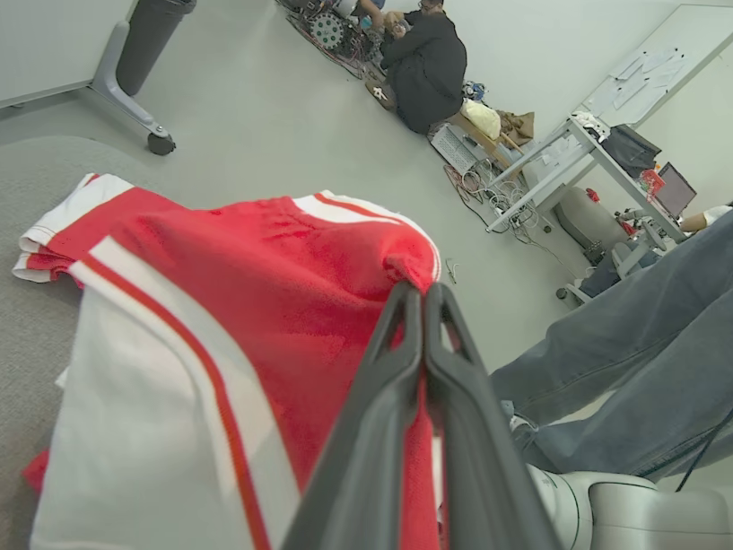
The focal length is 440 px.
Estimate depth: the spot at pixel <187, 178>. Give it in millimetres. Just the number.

1267

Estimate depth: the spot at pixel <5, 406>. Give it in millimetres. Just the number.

315

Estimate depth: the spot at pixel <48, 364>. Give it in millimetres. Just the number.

353

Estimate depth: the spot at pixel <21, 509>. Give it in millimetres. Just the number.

283

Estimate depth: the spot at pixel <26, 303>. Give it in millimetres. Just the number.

373

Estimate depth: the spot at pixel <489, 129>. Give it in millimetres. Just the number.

2812

